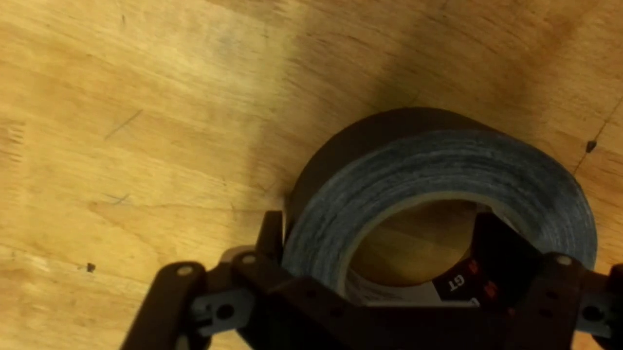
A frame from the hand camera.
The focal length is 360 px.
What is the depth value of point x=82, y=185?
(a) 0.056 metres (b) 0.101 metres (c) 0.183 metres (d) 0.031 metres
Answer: c
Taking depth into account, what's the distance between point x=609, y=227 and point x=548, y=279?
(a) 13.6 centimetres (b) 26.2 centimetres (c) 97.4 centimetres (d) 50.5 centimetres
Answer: a
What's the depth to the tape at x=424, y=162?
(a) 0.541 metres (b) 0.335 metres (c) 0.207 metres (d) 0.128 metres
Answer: d
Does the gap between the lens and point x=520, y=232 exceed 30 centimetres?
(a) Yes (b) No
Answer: b
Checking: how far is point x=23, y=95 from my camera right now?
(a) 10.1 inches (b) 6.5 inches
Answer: b
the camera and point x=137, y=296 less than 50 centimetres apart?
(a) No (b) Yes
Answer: b
